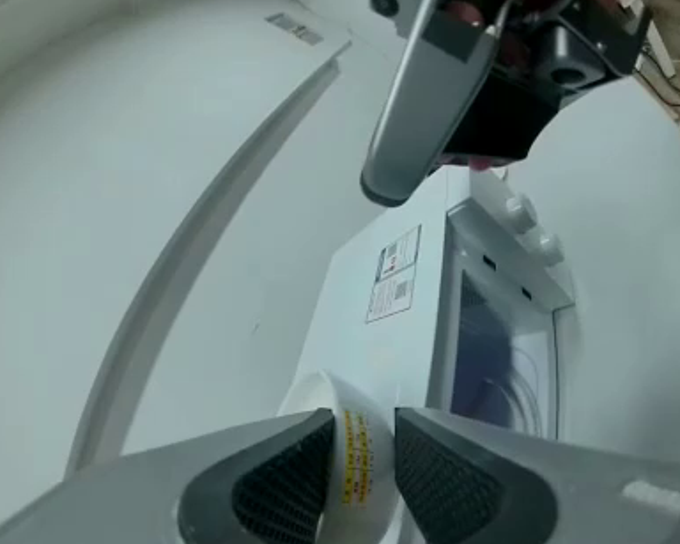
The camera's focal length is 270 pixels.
Prompt: I want to know how far the spot at 470,172 is from the camera.
a. 22.4 centimeters
b. 10.4 centimeters
Response: a.

Prompt: In this picture, how far from the camera is the spot at 158,339?
a. 63.1 centimeters
b. 156.8 centimeters
c. 99.4 centimeters
Response: c.

Prompt: Tell me the distance between the spot at 163,71 and the spot at 489,365.
a. 95.4 centimeters
b. 451.7 centimeters
c. 207.6 centimeters
Response: c.

Prompt: Tell me how much more distant the spot at 146,211 is than the spot at 397,126.
a. 93.1 centimeters
b. 42.9 centimeters
Response: a.

Prompt: depth of the spot at 130,360
a. 91.1 centimeters
b. 22.3 centimeters
c. 45.1 centimeters
Response: a.

Prompt: Estimate the camera's range to the spot at 163,71.
a. 931.8 centimeters
b. 246.3 centimeters
c. 479.1 centimeters
d. 126.6 centimeters
Response: d.

Prompt: How far from the spot at 130,360 is the spot at 397,126?
a. 372.3 centimeters
b. 125.8 centimeters
c. 640.6 centimeters
d. 216.4 centimeters
Response: b.

Prompt: How much distance separates the camera from the spot at 489,365?
a. 18.1 centimeters
b. 31.7 centimeters
Response: b.

